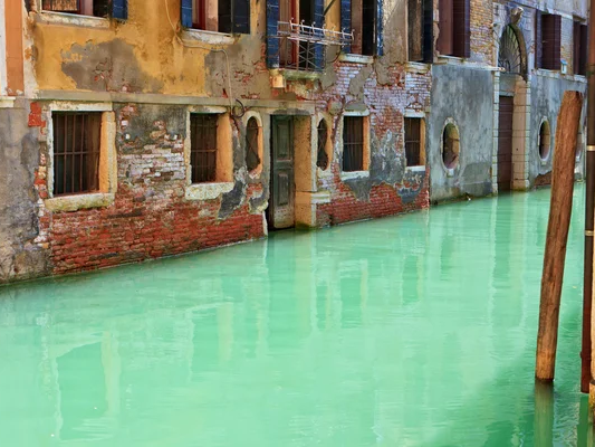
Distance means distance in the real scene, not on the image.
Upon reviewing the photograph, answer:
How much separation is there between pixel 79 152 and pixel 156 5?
202 centimetres

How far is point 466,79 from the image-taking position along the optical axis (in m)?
19.6

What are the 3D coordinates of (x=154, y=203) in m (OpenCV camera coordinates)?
(-1.70, -0.23, 11.69)

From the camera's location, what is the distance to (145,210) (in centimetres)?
1157

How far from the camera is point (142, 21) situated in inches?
443

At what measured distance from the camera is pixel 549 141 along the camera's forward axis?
78.7ft

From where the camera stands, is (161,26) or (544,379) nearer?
(544,379)

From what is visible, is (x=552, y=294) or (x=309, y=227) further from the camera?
(x=309, y=227)

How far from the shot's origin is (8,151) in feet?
32.0

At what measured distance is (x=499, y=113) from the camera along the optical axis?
21.8 meters

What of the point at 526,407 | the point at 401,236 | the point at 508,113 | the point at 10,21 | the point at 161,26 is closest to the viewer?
the point at 526,407

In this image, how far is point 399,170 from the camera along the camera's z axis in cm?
1718

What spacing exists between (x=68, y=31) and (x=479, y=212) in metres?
9.22

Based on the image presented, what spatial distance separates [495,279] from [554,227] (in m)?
4.42

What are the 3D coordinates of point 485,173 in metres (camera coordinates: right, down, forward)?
(3.94, -1.04, 20.73)

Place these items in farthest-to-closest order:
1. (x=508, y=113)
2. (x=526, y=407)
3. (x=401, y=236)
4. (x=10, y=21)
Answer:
1. (x=508, y=113)
2. (x=401, y=236)
3. (x=10, y=21)
4. (x=526, y=407)

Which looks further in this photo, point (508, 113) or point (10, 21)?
point (508, 113)

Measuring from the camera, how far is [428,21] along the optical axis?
17.3 meters

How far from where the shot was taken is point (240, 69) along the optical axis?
12980mm

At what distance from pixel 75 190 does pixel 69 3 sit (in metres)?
2.01

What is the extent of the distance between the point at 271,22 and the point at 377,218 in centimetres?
447

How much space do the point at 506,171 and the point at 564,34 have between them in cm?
440

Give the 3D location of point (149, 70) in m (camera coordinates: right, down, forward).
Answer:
(-1.72, -1.77, 11.43)
